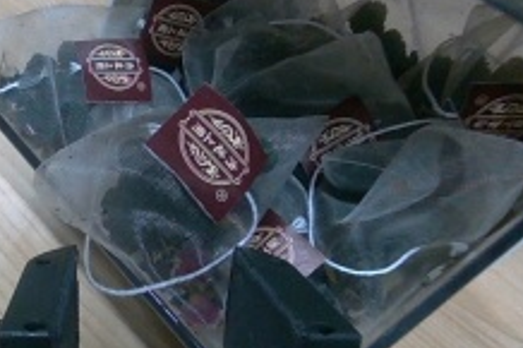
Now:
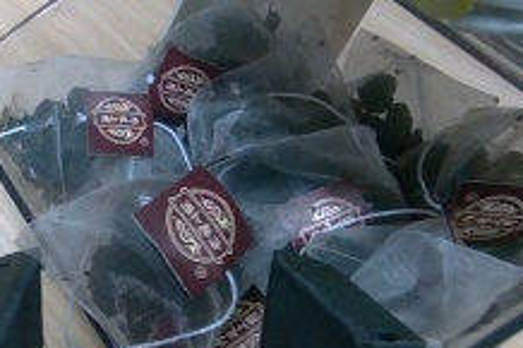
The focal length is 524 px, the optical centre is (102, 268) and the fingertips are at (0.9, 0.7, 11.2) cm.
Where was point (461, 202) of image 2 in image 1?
[471, 107]
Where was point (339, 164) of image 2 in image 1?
[345, 80]
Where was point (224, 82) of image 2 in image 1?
[217, 19]
